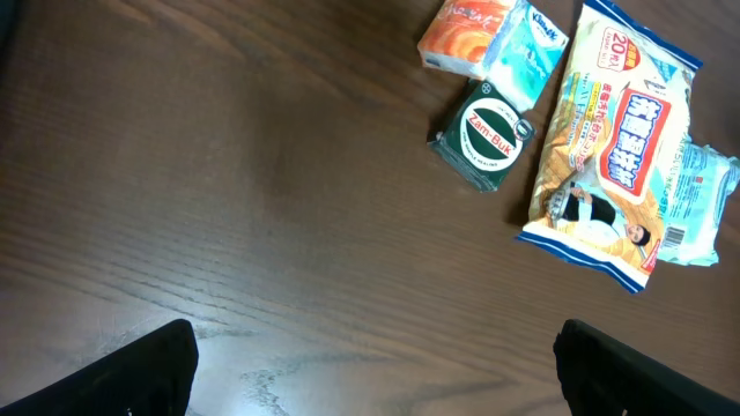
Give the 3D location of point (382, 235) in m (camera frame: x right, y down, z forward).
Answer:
(0.007, 0.020, 0.286)

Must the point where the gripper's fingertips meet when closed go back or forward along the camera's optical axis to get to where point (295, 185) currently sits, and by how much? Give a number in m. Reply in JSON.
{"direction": "forward", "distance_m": 0.173}

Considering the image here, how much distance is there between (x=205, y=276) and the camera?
0.253 meters

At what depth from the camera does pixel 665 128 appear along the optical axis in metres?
0.300

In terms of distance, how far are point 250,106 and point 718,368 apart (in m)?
0.512

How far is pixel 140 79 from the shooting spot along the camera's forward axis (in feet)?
0.794

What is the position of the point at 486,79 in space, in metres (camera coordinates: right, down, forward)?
(0.084, -0.096, 0.278)

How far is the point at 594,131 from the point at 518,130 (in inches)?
2.55

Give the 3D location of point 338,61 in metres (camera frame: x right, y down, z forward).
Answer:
(-0.025, -0.109, 0.276)

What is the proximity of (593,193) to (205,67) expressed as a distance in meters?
0.296

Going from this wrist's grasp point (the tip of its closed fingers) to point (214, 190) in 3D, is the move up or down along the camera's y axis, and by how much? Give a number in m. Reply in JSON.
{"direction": "up", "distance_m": 0.046}

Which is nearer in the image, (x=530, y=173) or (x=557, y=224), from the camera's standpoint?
(x=557, y=224)

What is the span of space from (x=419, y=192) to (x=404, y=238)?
0.038 metres

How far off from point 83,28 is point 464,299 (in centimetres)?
32.5

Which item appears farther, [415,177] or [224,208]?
[415,177]

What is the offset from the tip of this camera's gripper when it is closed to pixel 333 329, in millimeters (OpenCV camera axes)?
(-28, 55, 181)

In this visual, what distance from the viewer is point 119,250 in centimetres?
23.9

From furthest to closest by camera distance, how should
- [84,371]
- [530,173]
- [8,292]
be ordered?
1. [530,173]
2. [8,292]
3. [84,371]

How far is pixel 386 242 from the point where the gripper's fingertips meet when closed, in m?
0.192

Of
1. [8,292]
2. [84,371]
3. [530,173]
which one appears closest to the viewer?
[84,371]

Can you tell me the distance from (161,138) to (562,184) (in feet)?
0.947

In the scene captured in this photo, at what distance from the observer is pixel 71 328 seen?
0.233 m

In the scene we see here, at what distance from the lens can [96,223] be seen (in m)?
0.236

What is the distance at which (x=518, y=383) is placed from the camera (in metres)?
0.319

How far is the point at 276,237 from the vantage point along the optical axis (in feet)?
0.870

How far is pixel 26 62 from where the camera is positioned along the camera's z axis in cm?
22.6

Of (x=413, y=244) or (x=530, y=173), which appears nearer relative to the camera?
(x=413, y=244)
